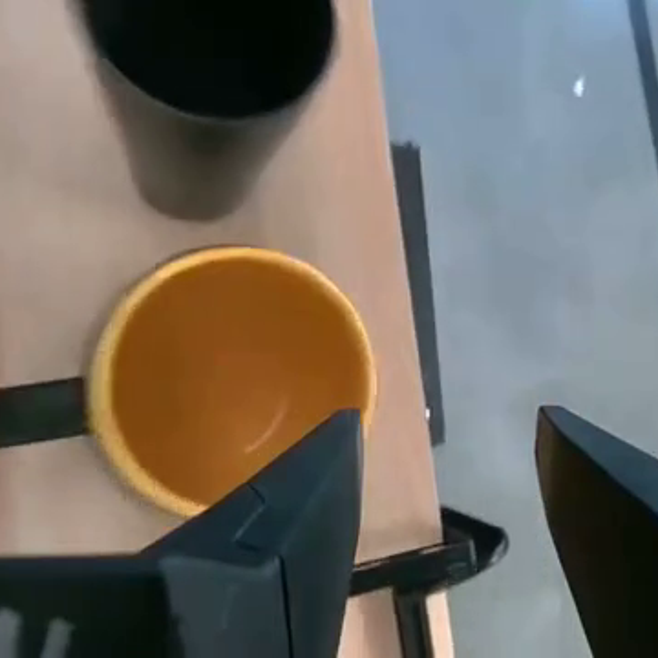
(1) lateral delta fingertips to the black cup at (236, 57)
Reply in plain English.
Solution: About 7.7cm to the left.
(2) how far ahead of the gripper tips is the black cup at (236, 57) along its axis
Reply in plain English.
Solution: Around 16.3cm to go.
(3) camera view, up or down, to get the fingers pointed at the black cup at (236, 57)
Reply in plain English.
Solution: Move the hand up.
